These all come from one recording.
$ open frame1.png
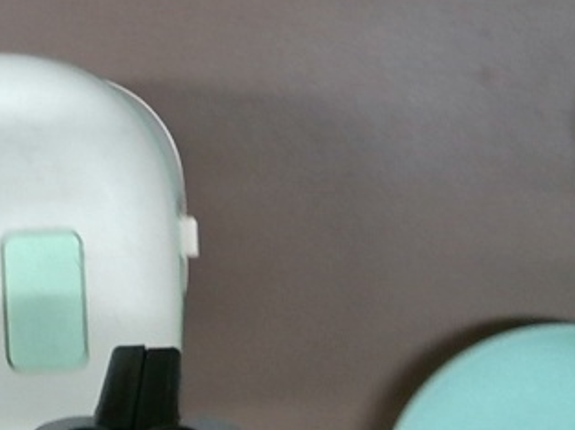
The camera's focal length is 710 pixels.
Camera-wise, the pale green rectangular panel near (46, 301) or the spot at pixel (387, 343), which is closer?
the pale green rectangular panel near (46, 301)
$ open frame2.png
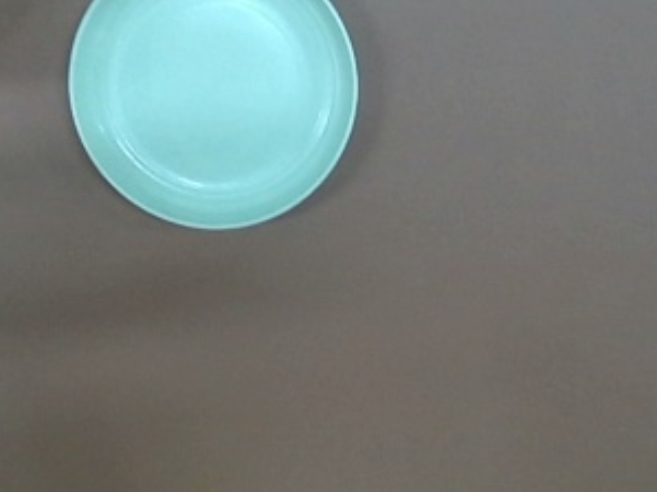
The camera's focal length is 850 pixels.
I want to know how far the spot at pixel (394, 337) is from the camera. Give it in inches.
25.9 inches
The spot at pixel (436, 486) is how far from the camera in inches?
27.5 inches
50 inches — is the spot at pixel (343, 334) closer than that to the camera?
yes
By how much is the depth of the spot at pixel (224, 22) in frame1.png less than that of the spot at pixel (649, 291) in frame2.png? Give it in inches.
10.5 inches
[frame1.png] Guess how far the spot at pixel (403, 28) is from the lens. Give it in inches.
15.6 inches
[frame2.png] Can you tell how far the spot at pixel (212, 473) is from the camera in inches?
27.0 inches
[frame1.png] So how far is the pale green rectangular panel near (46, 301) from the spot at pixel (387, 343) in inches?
9.6 inches
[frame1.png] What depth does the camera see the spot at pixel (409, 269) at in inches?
16.3 inches
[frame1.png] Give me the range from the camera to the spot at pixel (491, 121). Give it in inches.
16.1 inches
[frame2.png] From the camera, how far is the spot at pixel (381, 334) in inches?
25.8 inches
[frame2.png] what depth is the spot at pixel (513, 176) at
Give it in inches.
24.5 inches
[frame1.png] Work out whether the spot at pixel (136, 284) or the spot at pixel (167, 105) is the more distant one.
the spot at pixel (167, 105)
